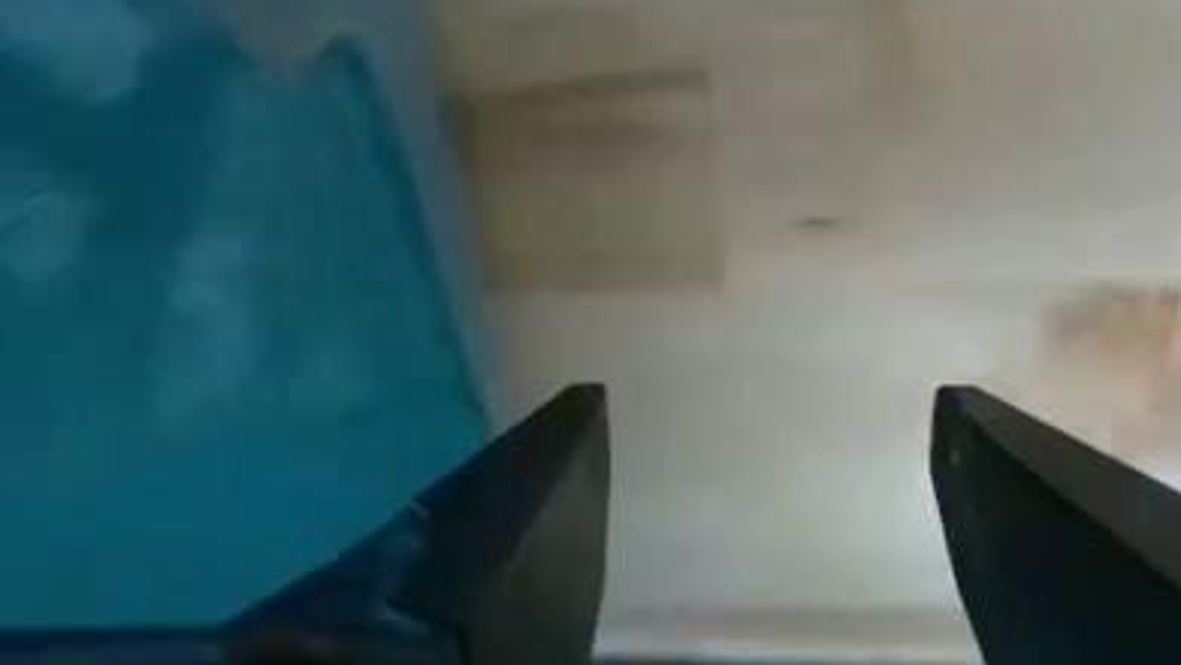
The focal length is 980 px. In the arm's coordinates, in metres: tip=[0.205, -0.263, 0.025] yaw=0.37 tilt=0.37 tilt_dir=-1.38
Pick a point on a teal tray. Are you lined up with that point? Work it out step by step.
Teal tray: pixel (13, 155)
Spot straight below the gripper: (776, 226)
Gap right in the picture: about -0.106 m
Gap up in the picture: about 0.008 m
Picture right, in the arm's axes = (cos(yaw), sin(yaw)) = (cos(0.37), sin(0.37)) = (0.932, 0.362)
Picture up, in the arm's axes = (-sin(yaw), cos(yaw)) = (-0.362, 0.932)
Move = gap right * picture right + gap up * picture up = -0.106 * (0.932, 0.362) + 0.008 * (-0.362, 0.932) = (-0.102, -0.031) m
New position = tip + move = (0.205, -0.263) + (-0.102, -0.031) = (0.103, -0.294) m
Distance to move = sqrt((-0.102)^2 + (-0.031)^2) = 0.107 m
Lined up (within 0.02 m)? 0.107 >= 0.02, so no
